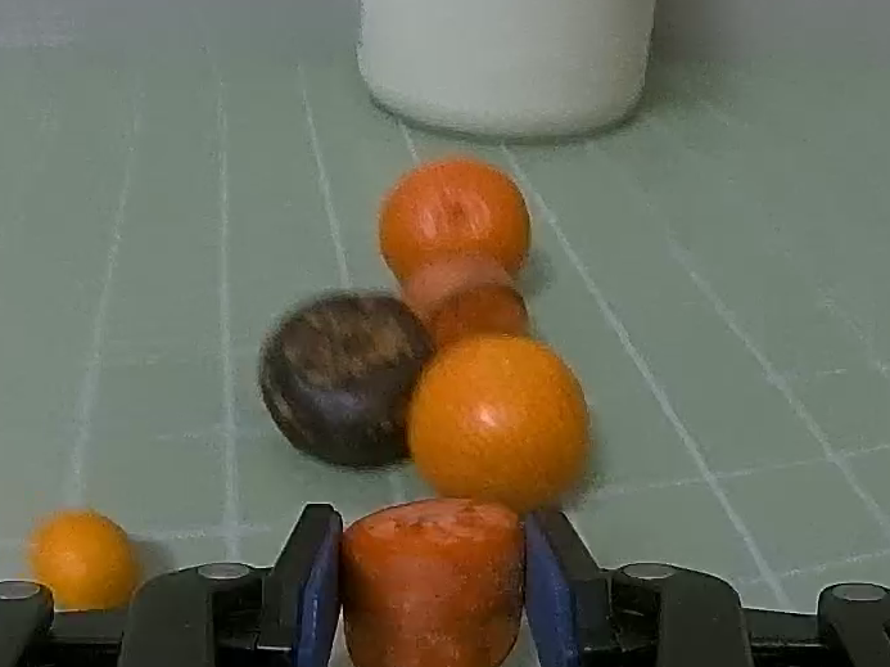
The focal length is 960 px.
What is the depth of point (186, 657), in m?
0.082
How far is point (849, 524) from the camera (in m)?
0.199
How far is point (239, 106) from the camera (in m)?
0.401
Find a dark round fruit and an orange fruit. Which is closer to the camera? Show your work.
Dark round fruit: pixel (339, 372), depth ~ 20.5 cm
Orange fruit: pixel (496, 418), depth ~ 18.3 cm
Compare the depths: 18.3 < 20.5
Closer: orange fruit
